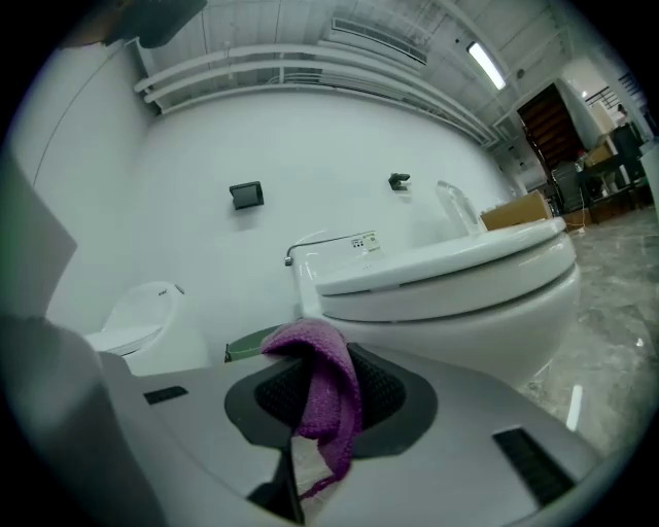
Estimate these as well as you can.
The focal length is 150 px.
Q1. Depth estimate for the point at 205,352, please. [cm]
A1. 65.1

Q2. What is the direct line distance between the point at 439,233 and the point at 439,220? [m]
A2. 0.133

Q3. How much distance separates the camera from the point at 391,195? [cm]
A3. 113.9

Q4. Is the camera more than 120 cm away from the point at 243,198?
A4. No.

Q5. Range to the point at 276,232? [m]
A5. 0.866

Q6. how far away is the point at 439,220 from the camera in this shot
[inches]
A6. 48.9

